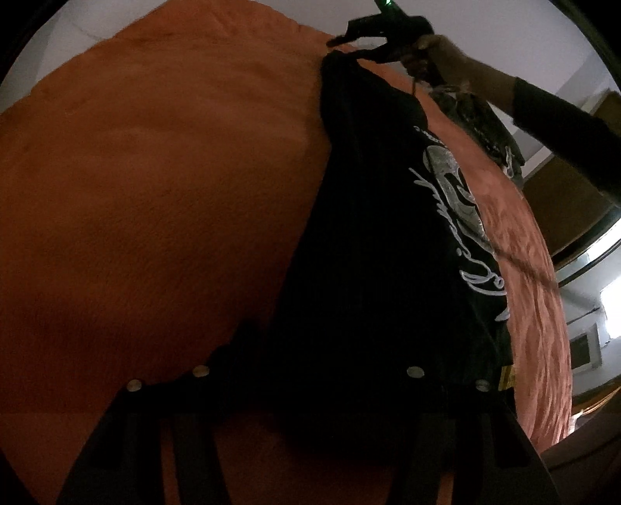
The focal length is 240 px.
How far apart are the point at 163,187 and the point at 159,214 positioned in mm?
19

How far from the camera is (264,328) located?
11.5cm

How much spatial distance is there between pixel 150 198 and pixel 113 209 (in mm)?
24

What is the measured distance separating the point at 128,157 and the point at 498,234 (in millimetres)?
498

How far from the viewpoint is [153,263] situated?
100 millimetres

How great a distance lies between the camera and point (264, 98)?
197mm

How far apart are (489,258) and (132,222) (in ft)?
0.997

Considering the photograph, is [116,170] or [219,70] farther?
[219,70]

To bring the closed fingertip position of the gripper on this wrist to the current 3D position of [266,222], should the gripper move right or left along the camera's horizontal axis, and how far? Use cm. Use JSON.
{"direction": "left", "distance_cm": 2.6}

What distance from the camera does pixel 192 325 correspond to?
0.099 m

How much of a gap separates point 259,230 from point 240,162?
54mm

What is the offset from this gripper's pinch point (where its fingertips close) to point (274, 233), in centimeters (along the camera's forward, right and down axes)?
(0.8, -2.1, -5.1)

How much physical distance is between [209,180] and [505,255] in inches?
16.98

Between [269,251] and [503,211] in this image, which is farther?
[503,211]

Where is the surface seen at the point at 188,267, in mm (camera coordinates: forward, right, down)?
(108, -61, 3)

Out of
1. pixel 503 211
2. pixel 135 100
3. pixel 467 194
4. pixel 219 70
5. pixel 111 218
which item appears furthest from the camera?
pixel 503 211

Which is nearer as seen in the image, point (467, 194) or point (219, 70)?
point (219, 70)

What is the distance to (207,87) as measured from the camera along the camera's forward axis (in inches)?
6.77

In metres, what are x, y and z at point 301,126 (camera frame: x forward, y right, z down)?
(0.196, -0.008, -0.125)

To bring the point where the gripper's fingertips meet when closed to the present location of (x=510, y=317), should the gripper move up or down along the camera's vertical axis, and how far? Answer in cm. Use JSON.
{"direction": "down", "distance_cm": 4.2}

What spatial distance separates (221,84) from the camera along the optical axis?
18.2 centimetres

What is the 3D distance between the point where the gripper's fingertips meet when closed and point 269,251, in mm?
47

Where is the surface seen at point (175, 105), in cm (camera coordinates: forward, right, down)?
(14.5, -11.4, -13.2)

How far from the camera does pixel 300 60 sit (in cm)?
29.5

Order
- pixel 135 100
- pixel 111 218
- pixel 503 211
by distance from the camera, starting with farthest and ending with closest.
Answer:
pixel 503 211 → pixel 135 100 → pixel 111 218

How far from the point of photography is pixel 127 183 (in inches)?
4.16

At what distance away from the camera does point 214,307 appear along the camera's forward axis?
10.7cm
